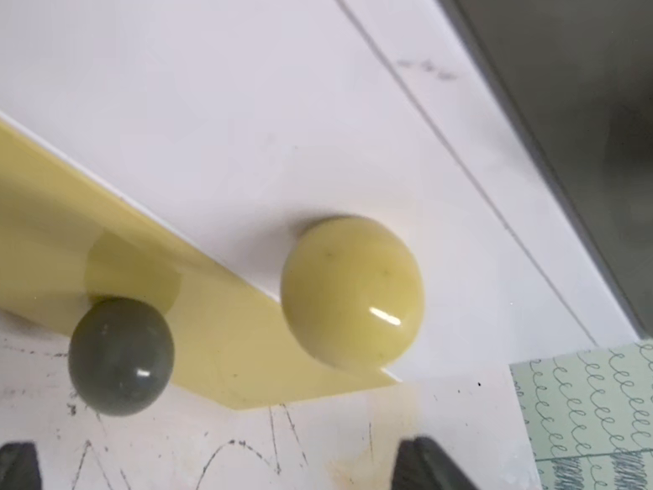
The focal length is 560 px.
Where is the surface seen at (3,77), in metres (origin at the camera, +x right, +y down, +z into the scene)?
(-0.051, -0.024, 0.079)

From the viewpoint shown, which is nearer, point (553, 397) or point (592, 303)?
point (592, 303)

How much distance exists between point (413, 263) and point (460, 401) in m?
0.400

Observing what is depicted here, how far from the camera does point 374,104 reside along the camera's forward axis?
0.090 metres

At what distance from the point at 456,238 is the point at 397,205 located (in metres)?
0.018

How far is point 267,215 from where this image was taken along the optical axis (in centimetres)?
11.5

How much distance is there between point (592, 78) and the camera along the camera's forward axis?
0.087 meters

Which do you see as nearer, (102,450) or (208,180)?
(208,180)

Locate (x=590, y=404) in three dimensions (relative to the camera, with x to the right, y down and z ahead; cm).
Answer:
(26.7, 14.9, 69.6)

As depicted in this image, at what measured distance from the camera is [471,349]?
0.590ft

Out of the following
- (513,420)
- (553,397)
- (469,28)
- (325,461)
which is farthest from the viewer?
(553,397)

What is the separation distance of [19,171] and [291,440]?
20.6 cm

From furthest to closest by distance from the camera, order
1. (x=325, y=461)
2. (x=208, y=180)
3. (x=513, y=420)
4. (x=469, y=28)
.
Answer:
(x=513, y=420), (x=325, y=461), (x=208, y=180), (x=469, y=28)

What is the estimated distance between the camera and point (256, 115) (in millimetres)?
90

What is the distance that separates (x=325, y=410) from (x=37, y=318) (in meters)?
0.182

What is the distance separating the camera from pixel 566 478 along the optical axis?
2.279ft

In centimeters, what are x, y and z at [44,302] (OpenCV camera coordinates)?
(-7.8, 1.5, 14.8)

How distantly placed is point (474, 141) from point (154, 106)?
5.3 cm

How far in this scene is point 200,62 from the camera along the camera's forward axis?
8.0 centimetres

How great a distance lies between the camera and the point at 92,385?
13.9 cm

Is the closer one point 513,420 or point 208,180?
point 208,180

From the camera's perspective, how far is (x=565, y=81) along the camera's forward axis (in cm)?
8.8
